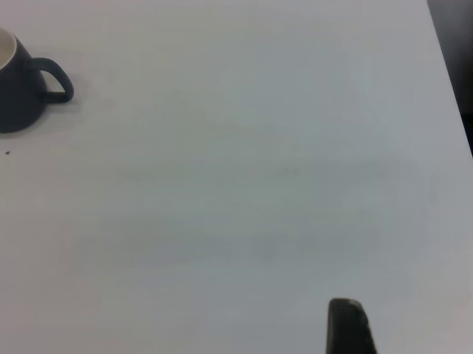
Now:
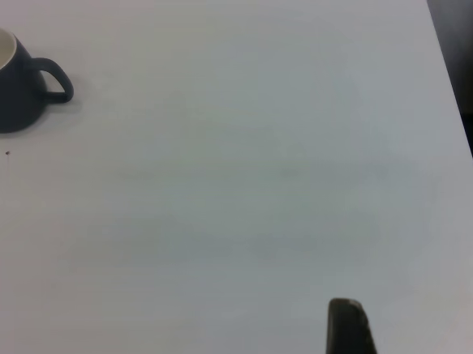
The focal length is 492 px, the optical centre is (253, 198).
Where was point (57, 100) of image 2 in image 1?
[57, 100]
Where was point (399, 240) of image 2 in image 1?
[399, 240]
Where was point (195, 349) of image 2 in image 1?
[194, 349]
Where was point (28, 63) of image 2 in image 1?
[28, 63]
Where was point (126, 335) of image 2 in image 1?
[126, 335]
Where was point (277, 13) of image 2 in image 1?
[277, 13]
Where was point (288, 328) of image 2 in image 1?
[287, 328]
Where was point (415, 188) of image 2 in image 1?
[415, 188]
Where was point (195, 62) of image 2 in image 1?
[195, 62]
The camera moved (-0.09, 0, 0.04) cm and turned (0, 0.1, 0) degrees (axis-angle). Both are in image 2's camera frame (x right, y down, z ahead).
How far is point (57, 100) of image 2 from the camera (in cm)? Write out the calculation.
Same point in image 1: (57, 100)
Lens distortion: small
Corrected for the turn = (57, 100) rotated by (0, -0.1, 0) degrees = (56, 100)
Shift in x = 56 - 57 = -1 px, too small to triangulate
Estimated depth ≈ 56.5 cm
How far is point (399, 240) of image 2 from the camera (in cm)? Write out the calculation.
Same point in image 1: (399, 240)
Lens distortion: small
Corrected for the turn = (399, 240) rotated by (0, -0.1, 0) degrees = (398, 240)
Shift in x = 398 - 399 = -1 px, too small to triangulate
Estimated depth ≈ 50.8 cm
